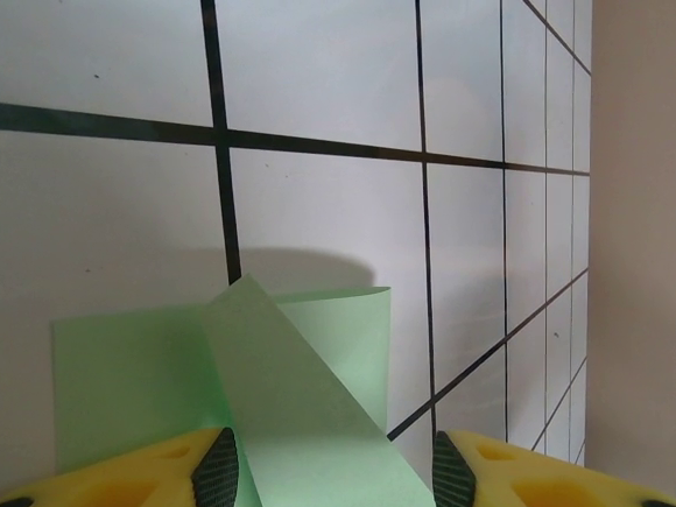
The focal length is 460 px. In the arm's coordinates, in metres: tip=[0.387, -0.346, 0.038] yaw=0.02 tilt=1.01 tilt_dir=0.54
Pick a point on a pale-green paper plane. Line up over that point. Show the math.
Pale-green paper plane: at (307, 396)
Spot straight below the gripper: (334, 450)
Error right in the image ≈ -0.005 m
Error up in the image ≈ 0.012 m
Image right, in the arm's axes = (cos(yaw), sin(yaw)) = (cos(0.02), sin(0.02)) = (1.000, 0.020)
Image up, in the arm's axes = (-sin(yaw), cos(yaw)) = (-0.020, 1.000)
Move = error right * image right + error up * image up = -0.005 * (1.000, 0.020) + 0.012 * (-0.020, 1.000) = (-0.005, 0.012) m
New position = tip + move = (0.387, -0.346) + (-0.005, 0.012) = (0.382, -0.334) m
Length of the move = sqrt((-0.005)^2 + 0.012^2) = 0.013 m
Lined up before moving (within 0.02 m)? 0.013 < 0.02, so yes
